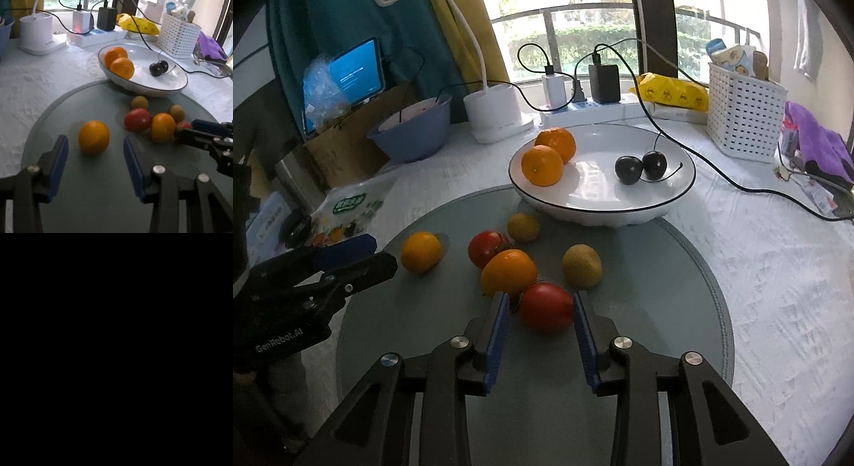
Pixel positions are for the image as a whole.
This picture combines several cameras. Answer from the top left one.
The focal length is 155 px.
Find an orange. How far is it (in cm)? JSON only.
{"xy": [94, 137], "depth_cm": 14.5}
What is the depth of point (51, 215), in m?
0.106
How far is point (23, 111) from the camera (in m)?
0.189
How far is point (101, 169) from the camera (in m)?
0.148
